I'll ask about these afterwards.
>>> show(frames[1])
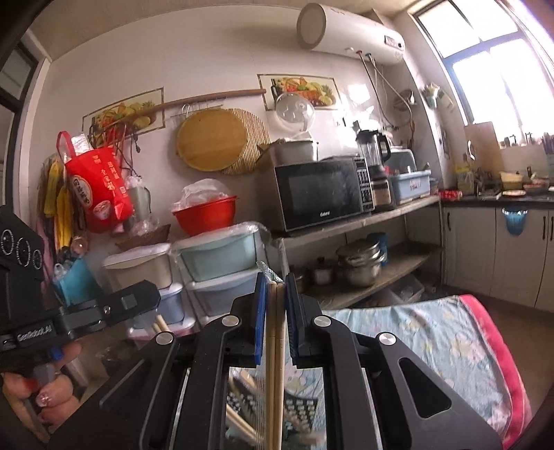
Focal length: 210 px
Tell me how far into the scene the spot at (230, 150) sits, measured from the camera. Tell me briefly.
Around 104.1 cm.
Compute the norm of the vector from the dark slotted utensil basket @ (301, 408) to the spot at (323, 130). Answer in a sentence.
My estimate is 137.6 cm.
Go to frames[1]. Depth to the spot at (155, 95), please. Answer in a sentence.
I'd estimate 92.4 cm.
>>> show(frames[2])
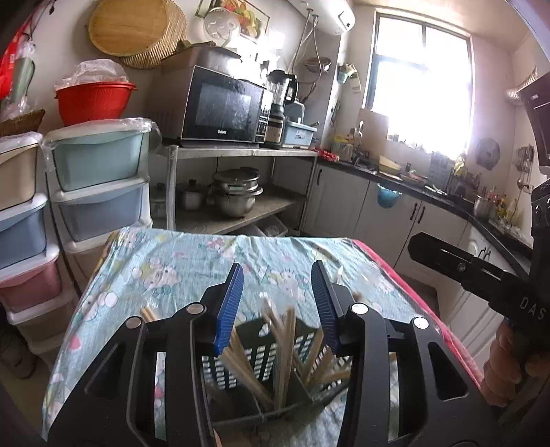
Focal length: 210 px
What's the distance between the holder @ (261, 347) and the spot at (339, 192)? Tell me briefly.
Estimated: 145.0 cm.
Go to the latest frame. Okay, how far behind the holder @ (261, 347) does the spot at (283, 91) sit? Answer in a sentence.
The spot at (283, 91) is farther by 79.1 cm.
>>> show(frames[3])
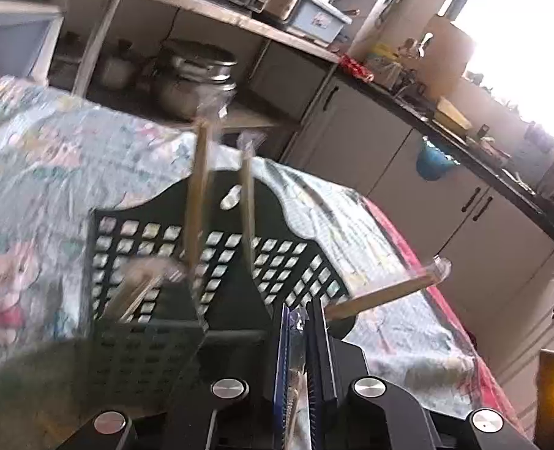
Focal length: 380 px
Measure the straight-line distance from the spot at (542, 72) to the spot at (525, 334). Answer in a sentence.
I get 148.1 cm.
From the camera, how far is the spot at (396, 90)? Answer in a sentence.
That's 154.8 cm.
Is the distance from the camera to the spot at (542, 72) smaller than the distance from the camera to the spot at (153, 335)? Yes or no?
no
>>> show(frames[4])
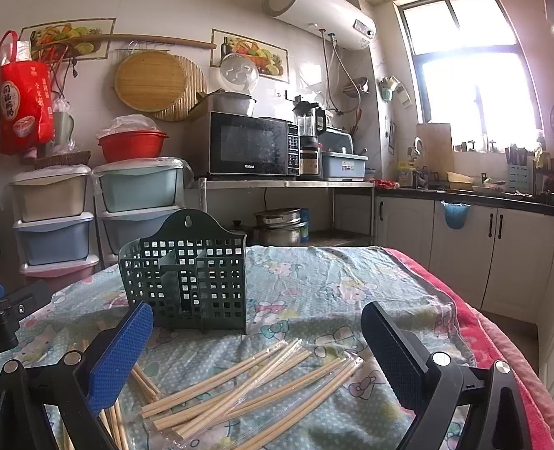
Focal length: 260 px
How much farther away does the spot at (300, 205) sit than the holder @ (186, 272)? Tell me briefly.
Approximately 142.0 cm.
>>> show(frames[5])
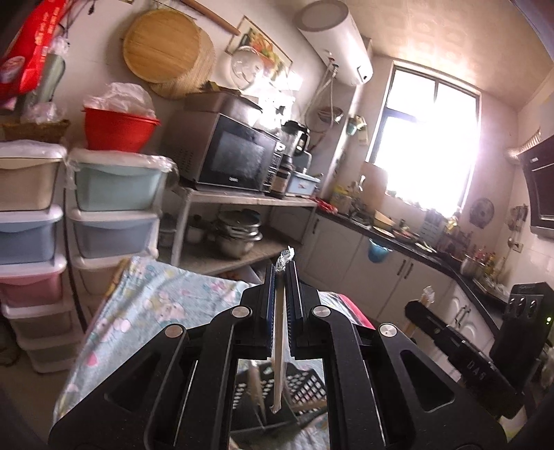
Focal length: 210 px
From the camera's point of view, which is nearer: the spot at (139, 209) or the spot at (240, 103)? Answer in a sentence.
It's the spot at (139, 209).
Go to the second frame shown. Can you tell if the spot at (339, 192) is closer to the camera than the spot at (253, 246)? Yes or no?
no
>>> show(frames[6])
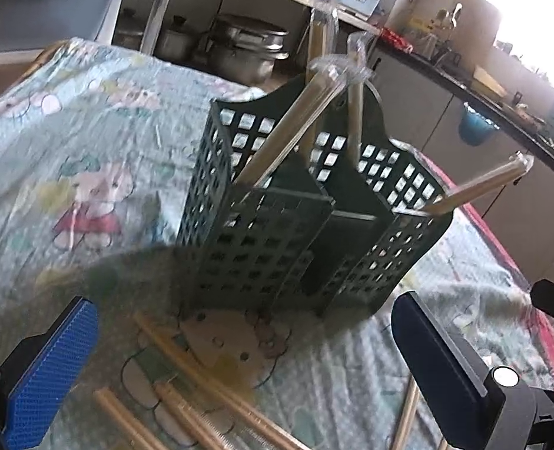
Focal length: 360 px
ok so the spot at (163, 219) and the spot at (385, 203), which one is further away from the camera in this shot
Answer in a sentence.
The farther one is the spot at (163, 219).
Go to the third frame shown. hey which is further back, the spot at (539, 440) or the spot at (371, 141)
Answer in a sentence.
The spot at (371, 141) is the farther one.
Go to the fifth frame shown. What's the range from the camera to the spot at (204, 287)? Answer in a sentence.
That's 56.9 cm.
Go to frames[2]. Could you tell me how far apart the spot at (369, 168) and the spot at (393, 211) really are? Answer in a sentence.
I'd say 40.0 cm.
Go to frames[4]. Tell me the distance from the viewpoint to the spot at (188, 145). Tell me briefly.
Looks like 110.3 cm.
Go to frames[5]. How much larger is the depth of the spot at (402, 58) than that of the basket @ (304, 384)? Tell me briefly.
By about 129.6 cm.
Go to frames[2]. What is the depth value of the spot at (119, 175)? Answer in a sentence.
It's 49.5 cm away.
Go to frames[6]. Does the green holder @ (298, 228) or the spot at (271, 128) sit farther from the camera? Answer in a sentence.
The spot at (271, 128) is deeper.
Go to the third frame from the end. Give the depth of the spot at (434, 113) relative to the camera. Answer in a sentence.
I'd estimate 174.6 cm.
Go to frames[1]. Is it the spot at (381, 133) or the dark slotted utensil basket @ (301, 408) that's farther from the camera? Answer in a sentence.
The spot at (381, 133) is further away.
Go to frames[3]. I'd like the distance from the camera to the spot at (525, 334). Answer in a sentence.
The spot at (525, 334) sits about 113.6 cm away.
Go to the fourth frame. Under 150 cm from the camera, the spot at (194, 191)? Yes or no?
yes
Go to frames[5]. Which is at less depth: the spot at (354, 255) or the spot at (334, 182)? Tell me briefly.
Closer: the spot at (354, 255)
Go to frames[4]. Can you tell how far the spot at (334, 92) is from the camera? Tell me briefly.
182.3 cm.
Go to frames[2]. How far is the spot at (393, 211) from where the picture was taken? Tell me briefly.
About 131.7 cm from the camera.
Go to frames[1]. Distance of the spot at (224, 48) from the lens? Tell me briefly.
About 100.4 cm.
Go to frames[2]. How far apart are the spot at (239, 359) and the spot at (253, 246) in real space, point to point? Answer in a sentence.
That's roughly 41.6 cm.
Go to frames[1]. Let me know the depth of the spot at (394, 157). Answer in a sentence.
It's roughly 121.1 cm from the lens.
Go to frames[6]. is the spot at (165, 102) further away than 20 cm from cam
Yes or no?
yes
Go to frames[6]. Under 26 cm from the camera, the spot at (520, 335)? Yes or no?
no
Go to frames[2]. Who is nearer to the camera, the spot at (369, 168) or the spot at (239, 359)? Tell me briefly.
The spot at (239, 359), I think.
